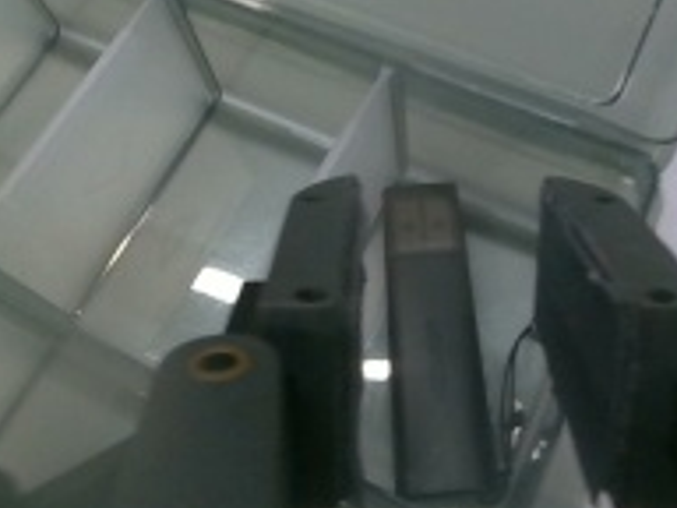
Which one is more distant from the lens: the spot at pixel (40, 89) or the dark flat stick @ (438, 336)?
spot at pixel (40, 89)
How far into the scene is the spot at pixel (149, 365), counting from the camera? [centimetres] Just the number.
16.0
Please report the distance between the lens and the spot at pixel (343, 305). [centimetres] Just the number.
7.5
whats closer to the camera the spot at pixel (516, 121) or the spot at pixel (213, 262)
spot at pixel (516, 121)
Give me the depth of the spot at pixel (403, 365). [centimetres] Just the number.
14.3
